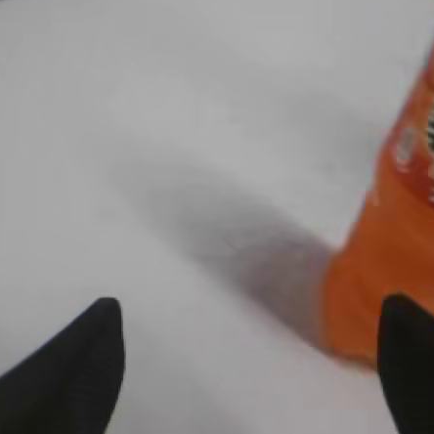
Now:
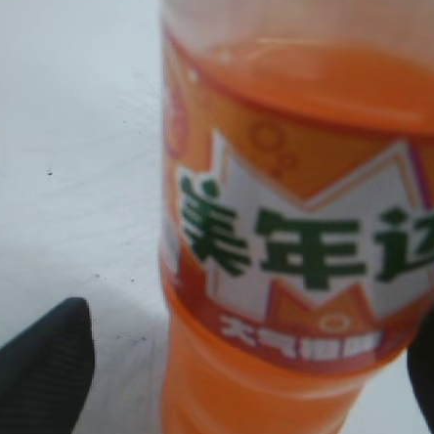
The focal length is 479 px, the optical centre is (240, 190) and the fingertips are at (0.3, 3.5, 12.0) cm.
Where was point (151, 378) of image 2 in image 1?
[306, 272]
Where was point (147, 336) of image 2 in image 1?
[303, 245]
